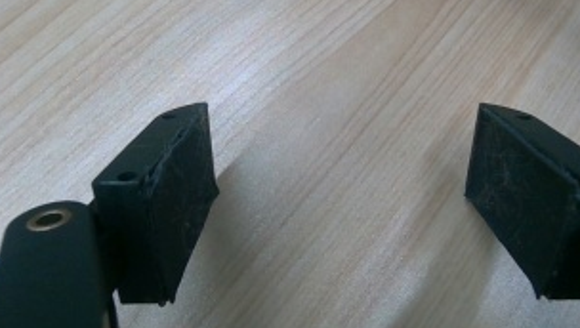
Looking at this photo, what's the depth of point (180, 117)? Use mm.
Estimated at 85 mm.
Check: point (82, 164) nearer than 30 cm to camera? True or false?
true
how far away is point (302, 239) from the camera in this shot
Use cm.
10 cm from the camera.
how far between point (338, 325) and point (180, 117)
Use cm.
They're about 6 cm apart.
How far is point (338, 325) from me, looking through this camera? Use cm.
It's roughly 9 cm from the lens.
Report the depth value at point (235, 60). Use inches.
Looks like 5 in.
